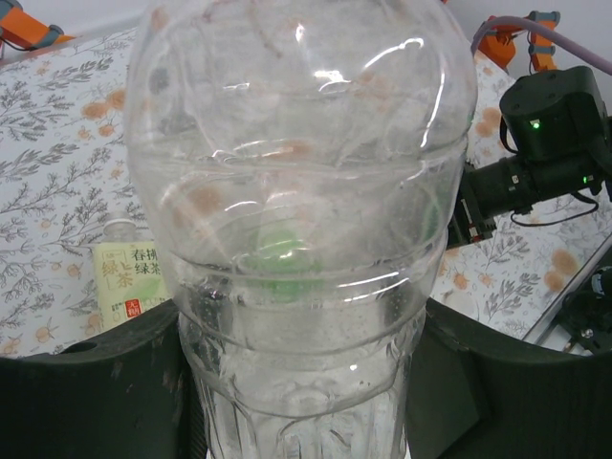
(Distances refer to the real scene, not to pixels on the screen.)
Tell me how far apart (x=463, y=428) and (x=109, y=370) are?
0.211ft

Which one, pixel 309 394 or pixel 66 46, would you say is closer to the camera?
pixel 309 394

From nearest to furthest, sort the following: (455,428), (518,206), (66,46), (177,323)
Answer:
(455,428)
(177,323)
(518,206)
(66,46)

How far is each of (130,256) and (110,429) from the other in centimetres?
33.5

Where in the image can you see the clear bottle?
(296, 220)

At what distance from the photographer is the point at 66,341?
1.221ft

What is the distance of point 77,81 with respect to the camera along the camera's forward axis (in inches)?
20.40

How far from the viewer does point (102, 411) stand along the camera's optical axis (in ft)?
0.202

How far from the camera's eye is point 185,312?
10.2 centimetres

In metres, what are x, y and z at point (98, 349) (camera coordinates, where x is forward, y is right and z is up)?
(0.073, -0.040, -0.023)

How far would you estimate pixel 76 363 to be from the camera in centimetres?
5.6

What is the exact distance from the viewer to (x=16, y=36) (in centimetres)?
53.1

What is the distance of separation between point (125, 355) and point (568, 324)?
22.09 inches

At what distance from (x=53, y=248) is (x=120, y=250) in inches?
4.01

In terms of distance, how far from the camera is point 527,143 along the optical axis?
1.115 feet

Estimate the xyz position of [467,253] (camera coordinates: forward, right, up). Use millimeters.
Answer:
(503, 222, -32)

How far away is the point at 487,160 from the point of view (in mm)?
590

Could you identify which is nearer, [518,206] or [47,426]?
[47,426]
